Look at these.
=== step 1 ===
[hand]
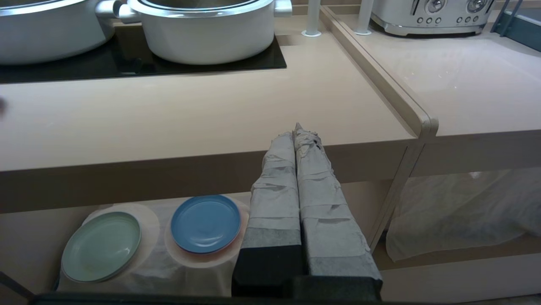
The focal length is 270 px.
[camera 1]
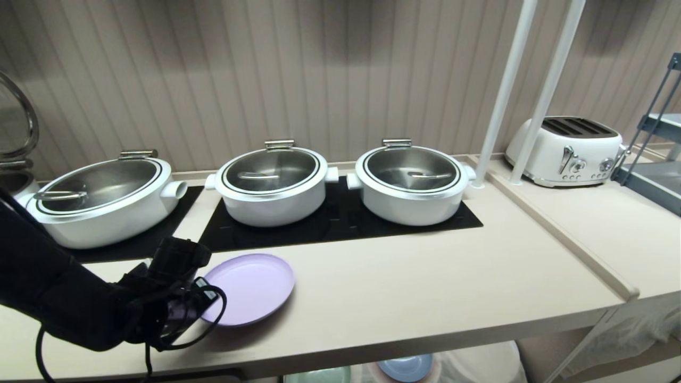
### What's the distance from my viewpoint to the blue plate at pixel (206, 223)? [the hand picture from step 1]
Approximately 0.763 m.

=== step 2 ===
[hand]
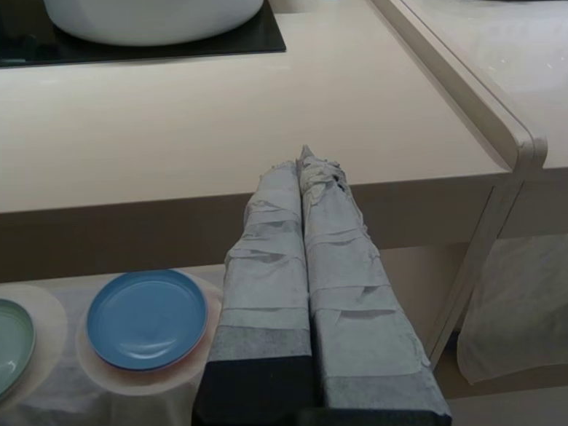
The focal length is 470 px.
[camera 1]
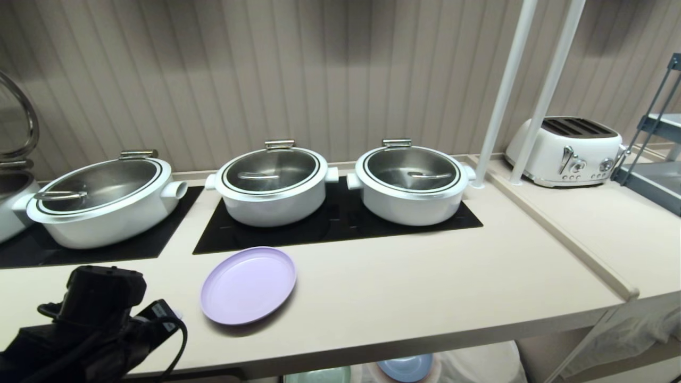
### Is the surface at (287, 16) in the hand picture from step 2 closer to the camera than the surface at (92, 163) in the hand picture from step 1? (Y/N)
N.

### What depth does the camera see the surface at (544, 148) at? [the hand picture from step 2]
Approximately 0.417 m.

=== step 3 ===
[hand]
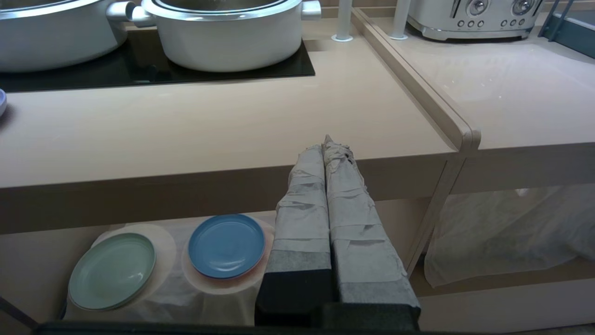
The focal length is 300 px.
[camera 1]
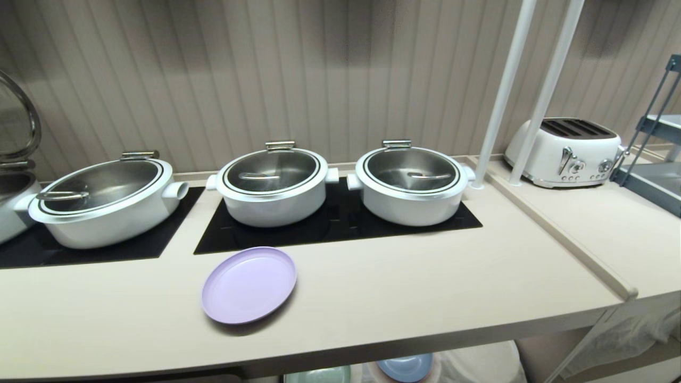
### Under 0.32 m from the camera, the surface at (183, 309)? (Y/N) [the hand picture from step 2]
N.

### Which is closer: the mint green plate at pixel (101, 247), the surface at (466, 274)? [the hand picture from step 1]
The mint green plate at pixel (101, 247).

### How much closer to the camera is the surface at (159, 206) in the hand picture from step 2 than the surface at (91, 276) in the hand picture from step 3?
0.320 m.

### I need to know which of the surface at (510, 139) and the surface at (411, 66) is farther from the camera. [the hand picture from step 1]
The surface at (411, 66).

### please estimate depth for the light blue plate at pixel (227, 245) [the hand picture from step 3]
Approximately 0.768 m.

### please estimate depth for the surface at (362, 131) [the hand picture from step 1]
Approximately 0.423 m.

